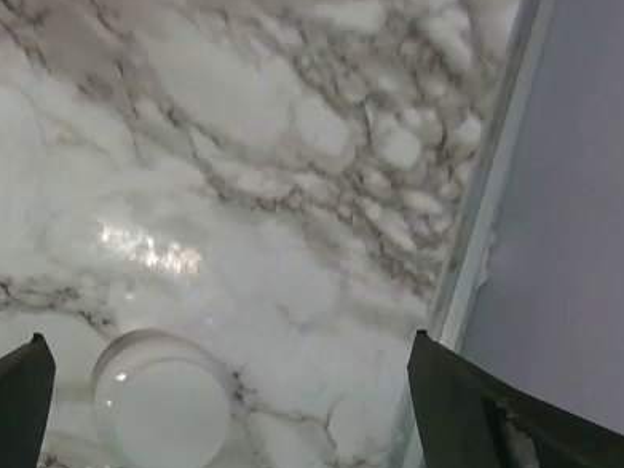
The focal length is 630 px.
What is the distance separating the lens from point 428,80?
1.142 ft

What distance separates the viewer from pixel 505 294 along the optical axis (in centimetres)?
35.5

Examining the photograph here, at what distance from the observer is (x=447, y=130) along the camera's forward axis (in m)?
0.350

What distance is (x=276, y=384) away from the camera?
11.91 inches

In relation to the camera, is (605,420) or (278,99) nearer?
(605,420)

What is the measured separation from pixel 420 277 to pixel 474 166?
7.0 centimetres

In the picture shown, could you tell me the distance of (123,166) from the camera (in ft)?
0.937

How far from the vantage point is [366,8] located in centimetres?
33.8

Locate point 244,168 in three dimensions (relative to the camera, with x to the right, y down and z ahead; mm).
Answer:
(-33, -32, 307)

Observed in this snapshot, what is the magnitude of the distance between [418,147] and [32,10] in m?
0.201

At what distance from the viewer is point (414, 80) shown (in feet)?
1.131

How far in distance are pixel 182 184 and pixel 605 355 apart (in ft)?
0.669

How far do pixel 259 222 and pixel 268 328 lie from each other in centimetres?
5.2

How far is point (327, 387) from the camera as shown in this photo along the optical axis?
12.29 inches

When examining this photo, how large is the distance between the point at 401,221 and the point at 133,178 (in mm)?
139

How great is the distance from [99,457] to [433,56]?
26.5 centimetres

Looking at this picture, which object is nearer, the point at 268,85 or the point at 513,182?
the point at 268,85

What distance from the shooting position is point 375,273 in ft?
1.073

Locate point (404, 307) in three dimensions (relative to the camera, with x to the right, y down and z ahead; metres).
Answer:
(0.048, 0.039, 0.331)

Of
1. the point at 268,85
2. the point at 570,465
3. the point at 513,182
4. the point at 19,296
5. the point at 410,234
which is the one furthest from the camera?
the point at 513,182

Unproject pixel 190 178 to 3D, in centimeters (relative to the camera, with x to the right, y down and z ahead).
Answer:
(-5.8, -2.6, 29.7)

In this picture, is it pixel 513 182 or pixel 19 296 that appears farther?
pixel 513 182

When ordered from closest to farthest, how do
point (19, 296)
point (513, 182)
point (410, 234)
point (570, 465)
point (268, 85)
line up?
point (570, 465), point (19, 296), point (268, 85), point (410, 234), point (513, 182)
